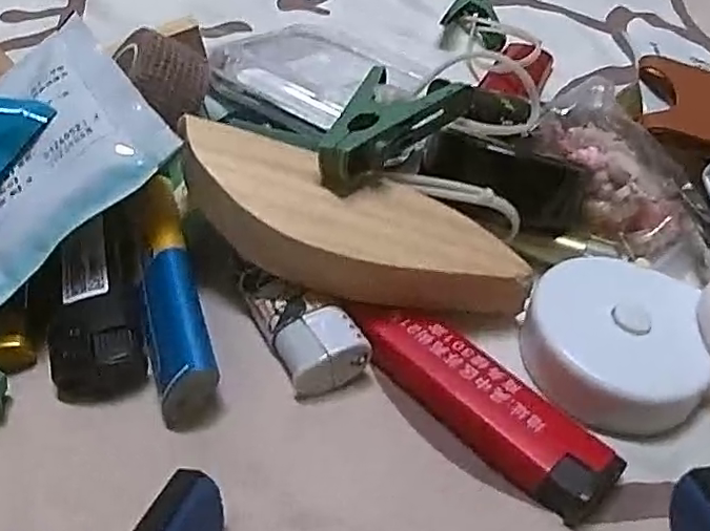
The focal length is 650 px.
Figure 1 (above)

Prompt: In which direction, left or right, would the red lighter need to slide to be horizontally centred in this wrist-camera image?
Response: left

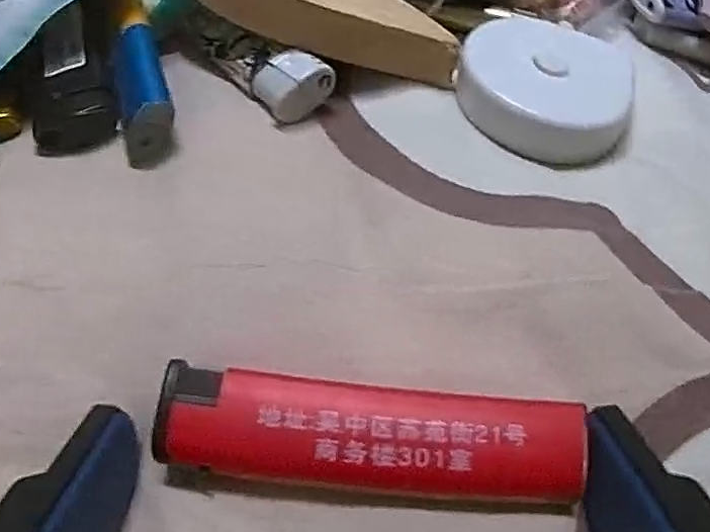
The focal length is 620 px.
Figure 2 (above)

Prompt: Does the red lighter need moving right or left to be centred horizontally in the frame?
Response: right

